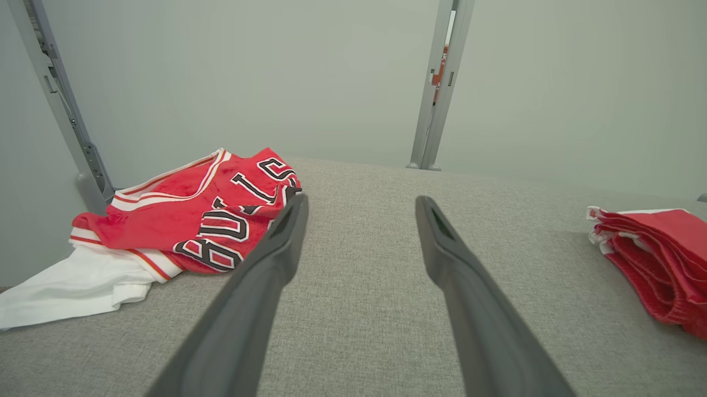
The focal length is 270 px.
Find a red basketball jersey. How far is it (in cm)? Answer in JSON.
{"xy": [188, 221], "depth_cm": 26.2}
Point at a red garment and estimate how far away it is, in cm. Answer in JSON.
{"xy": [652, 241], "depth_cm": 23.1}
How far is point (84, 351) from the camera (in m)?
0.179
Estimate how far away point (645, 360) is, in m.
0.194
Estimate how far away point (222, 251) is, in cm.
23.0
